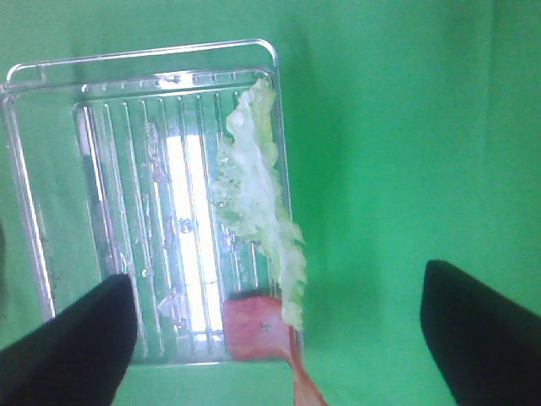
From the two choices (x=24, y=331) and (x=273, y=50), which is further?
(x=24, y=331)

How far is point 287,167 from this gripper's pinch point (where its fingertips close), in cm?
14.1

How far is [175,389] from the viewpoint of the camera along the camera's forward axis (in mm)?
291

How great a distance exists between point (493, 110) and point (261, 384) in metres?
0.22

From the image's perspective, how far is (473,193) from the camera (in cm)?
24.8

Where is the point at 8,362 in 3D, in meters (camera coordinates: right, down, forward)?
(-0.047, 0.031, 0.077)

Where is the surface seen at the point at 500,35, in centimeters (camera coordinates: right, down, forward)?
(12.4, -8.3, 23.2)

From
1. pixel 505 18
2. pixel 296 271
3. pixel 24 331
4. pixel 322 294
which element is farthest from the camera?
pixel 24 331

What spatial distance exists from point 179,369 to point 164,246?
0.09 meters

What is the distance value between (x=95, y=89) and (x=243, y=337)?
17.7cm

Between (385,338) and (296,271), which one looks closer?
(296,271)

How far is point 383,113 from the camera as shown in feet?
0.80

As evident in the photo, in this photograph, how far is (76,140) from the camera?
26.2 cm

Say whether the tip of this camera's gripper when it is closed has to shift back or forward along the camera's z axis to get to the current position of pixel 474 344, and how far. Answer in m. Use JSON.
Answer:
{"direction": "back", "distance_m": 0.027}

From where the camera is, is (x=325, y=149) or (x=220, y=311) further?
(x=220, y=311)

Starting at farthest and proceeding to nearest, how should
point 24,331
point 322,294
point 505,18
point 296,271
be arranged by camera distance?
1. point 24,331
2. point 322,294
3. point 505,18
4. point 296,271

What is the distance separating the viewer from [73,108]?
10.15 inches

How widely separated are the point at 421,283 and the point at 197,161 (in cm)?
15.6

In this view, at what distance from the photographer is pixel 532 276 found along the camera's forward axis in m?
0.25

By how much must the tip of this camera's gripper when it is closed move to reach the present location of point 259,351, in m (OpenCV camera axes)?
(-0.008, 0.073, 0.151)

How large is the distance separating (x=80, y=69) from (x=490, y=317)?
0.25 m

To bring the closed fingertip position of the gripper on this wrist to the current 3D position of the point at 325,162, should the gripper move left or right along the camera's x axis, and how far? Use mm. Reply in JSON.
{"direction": "right", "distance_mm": 33}

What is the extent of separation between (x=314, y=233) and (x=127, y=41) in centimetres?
15.9

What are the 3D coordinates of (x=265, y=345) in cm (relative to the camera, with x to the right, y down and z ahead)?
(-0.3, 9.9, 26.8)

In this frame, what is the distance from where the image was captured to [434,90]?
0.786ft

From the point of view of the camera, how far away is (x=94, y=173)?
0.869 feet

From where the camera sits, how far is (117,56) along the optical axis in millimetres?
250
